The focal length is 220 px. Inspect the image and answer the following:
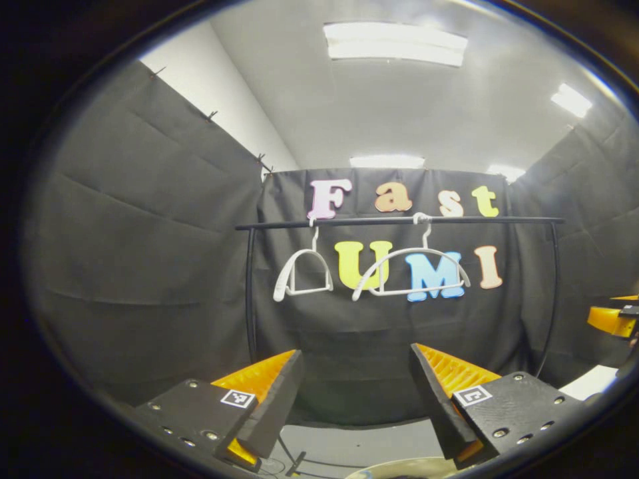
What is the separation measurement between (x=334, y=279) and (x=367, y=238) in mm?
325

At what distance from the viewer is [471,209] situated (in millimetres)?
1062

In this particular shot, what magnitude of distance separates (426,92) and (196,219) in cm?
259.8

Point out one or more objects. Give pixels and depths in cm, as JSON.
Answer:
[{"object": "black rail", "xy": [399, 220], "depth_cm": 47.1}]

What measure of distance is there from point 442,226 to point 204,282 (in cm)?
133.7

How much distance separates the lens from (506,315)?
2.481 ft

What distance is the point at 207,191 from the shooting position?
40.21 inches

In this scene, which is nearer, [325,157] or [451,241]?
[451,241]

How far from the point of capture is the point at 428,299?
95.1 cm

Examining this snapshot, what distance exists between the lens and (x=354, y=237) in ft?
3.996

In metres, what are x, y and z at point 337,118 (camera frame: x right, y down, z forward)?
(0.179, -1.787, 2.338)

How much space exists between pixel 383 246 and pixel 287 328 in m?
0.751

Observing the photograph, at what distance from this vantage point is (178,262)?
2.595 feet

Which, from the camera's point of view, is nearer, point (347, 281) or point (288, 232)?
point (347, 281)

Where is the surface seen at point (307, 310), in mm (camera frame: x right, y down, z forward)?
(-71, 430, 1086)

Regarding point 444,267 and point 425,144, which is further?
point 425,144

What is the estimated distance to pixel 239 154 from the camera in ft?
4.295

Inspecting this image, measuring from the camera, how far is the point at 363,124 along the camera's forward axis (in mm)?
2391
